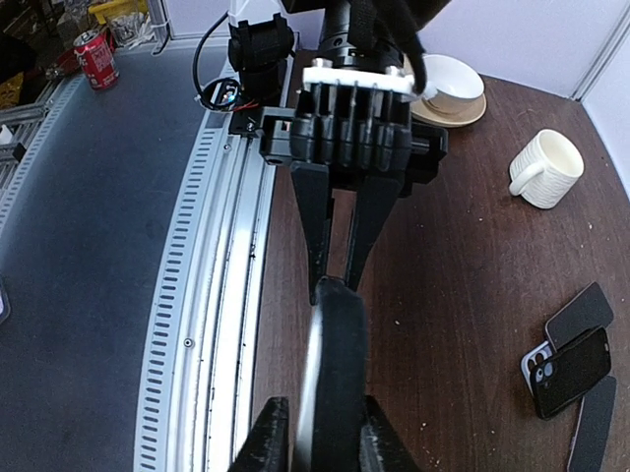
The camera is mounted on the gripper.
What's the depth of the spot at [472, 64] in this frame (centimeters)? The depth of the spot at [472, 64] is 63.6 cm.
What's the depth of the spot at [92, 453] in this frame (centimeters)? The depth of the spot at [92, 453] is 26.3 cm.
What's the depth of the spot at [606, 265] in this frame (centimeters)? The depth of the spot at [606, 265] is 41.0 cm.
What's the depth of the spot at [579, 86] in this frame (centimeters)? The depth of the spot at [579, 86] is 62.3 cm.
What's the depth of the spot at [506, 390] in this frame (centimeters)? The depth of the spot at [506, 390] is 32.7 cm.
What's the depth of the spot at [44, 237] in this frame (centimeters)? The depth of the spot at [44, 237] is 37.8 cm.
